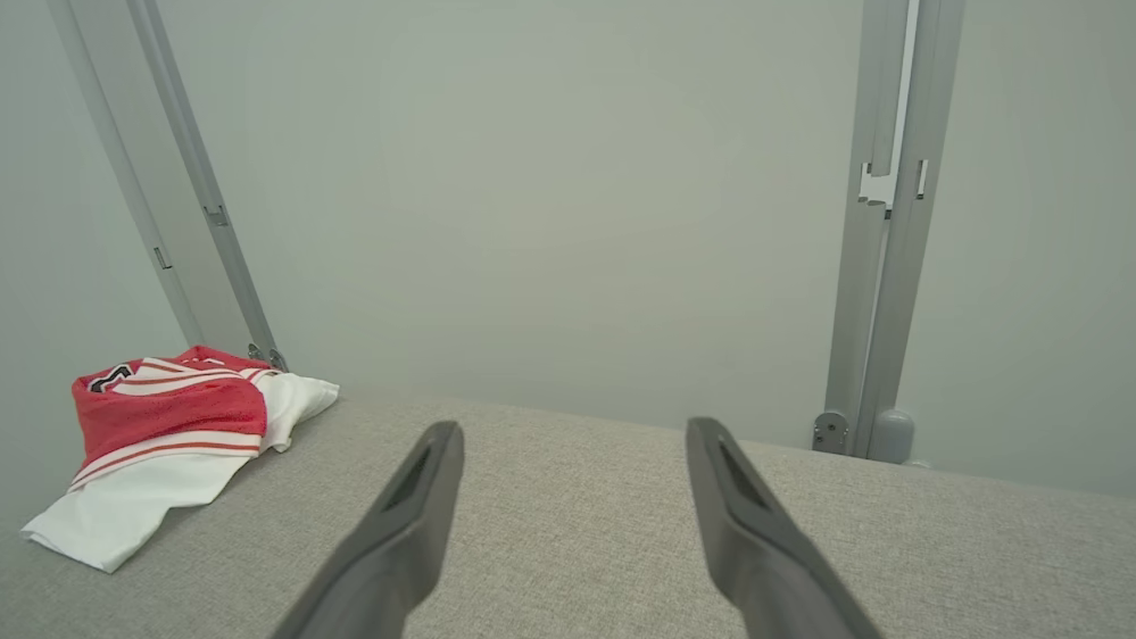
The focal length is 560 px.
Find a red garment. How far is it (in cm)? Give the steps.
Location: (182, 404)
Edge pixels: (81, 428), (261, 394)
Apparent size = sqrt((261 - 81)^2 + (428 - 394)^2) = 183 px
True size ≈ 12.9 cm
Distance from the camera = focal length * true size / apparent size = 560 * 12.9 / 183 = 39.5 cm
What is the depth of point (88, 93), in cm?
72.9
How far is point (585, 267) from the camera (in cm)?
63.1
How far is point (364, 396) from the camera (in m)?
0.496
